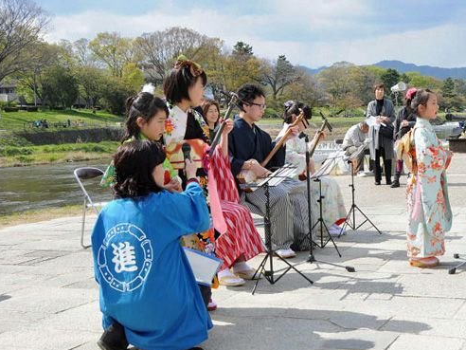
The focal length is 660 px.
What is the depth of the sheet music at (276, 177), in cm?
571.1
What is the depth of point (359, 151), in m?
8.109
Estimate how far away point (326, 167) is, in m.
7.066
